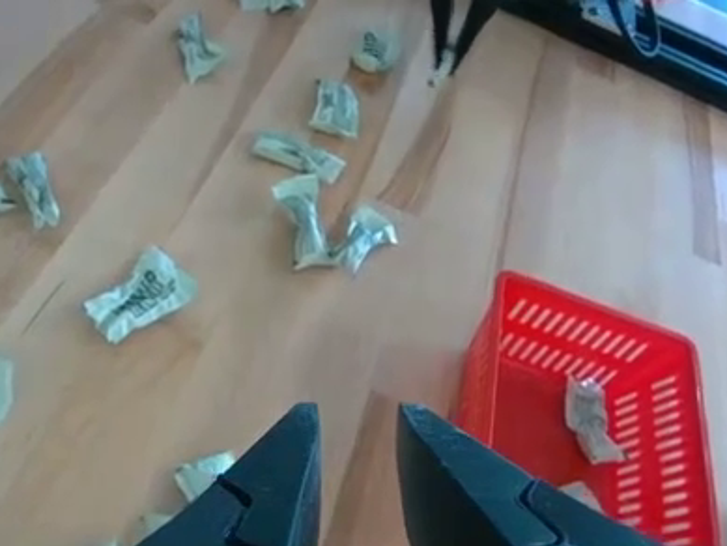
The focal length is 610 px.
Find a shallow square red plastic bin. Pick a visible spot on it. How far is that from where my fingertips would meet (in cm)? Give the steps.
Where the fingertips would meet: pixel (373, 436), depth ~ 10.9 cm
Shallow square red plastic bin: pixel (552, 335), depth ~ 32.2 cm
Forward = object depth - fingertip depth = 32.2 - 10.9 = 21.3 cm
Right of the fingertips ~ 11.6 cm
Down from the fingertips ~ -1.7 cm
Distance = sqrt(forward**2 + right**2 + down**2) = sqrt(21.3**2 + 11.6**2 + (-1.7)**2) = 24.3 cm
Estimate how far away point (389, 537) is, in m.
0.280
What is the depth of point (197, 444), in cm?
27.9
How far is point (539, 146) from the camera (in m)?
0.451
